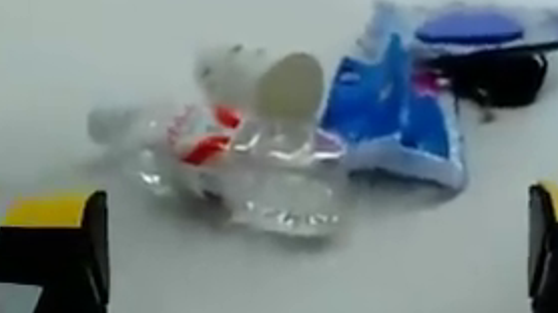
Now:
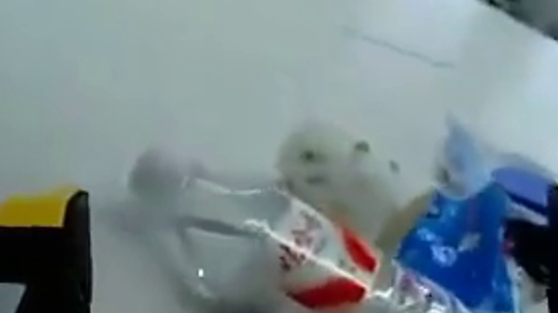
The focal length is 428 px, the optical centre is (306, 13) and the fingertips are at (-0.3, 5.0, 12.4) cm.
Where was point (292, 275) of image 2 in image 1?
[177, 147]
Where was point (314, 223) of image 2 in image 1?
[192, 110]
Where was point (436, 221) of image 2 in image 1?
[358, 86]
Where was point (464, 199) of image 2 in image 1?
[379, 59]
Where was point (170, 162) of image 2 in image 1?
[112, 112]
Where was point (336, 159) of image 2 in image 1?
[218, 65]
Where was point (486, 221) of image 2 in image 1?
[396, 69]
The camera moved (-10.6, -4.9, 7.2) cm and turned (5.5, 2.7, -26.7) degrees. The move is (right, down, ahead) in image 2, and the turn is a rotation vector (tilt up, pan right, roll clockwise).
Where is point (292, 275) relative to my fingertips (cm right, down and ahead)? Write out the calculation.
In image 1: (177, 147)
Lens distortion: too large to triangulate
Depth ≈ 14.3 cm
Right of the camera ≈ -0.6 cm
Down from the camera ≈ 10.1 cm
From the fingertips = (right, down, depth) - fingertips = (-0.6, 10.1, 14.3) - (-0.3, 5.0, 12.4) = (-0.3, 5.1, 1.9) cm
Between the fingers? no
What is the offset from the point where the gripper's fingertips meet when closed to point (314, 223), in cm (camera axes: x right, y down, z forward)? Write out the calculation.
In image 1: (192, 110)
Lens distortion: large, but it mostly cancels out here
Without the rotation = (192, 110) rotated by (-5.5, -2.7, 26.7) degrees = (126, 85)
Parallax in x = 126 - 314 = -188 px
Pixels from centre = 126 - 306 = -180 px
Depth = (focal length * move right - pixels from centre * move ahead) / parallax = (428 * (-10.6) - (-180) * 7.2) / (-188) = (-4536.8 - (-1296)) / (-188) = -3240.8 / (-188) = 17.2 cm
Right of the camera ≈ 0.3 cm
Down from the camera ≈ 9.2 cm
From the fingertips = (right, down, depth) - fingertips = (0.3, 9.2, 17.2) - (-0.3, 5.0, 12.4) = (0.6, 4.2, 4.8) cm
Between the fingers? no
